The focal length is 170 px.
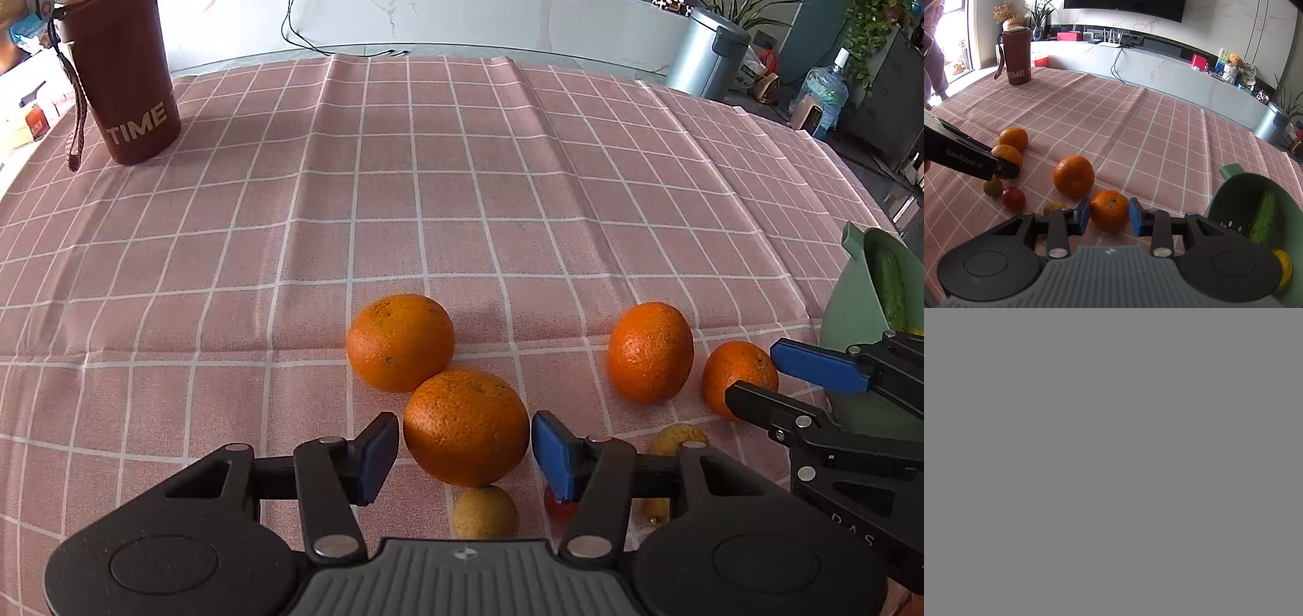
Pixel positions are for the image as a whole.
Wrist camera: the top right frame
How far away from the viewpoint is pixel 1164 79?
56.16 inches

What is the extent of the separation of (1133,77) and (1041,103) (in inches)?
54.51

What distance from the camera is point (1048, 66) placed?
1704 millimetres

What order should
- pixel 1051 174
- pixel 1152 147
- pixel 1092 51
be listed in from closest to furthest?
pixel 1051 174 < pixel 1152 147 < pixel 1092 51

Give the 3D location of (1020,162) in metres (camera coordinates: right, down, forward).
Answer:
(-0.112, 0.004, 0.203)

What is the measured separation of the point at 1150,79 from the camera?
1.475m

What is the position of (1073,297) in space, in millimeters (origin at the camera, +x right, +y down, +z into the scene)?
(-10, 36, 36)

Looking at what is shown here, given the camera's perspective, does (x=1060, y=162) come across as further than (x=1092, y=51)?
No

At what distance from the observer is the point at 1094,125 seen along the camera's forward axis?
1.006 ft

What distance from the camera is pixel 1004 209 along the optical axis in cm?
17.5

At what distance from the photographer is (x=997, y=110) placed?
0.316 metres

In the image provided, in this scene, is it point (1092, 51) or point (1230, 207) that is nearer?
point (1230, 207)

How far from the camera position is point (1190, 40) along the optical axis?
50.57 inches

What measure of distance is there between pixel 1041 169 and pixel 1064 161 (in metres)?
0.056

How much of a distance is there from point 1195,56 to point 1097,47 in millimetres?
933

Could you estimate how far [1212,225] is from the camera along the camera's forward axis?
0.071 m

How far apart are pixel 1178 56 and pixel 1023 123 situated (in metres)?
1.755
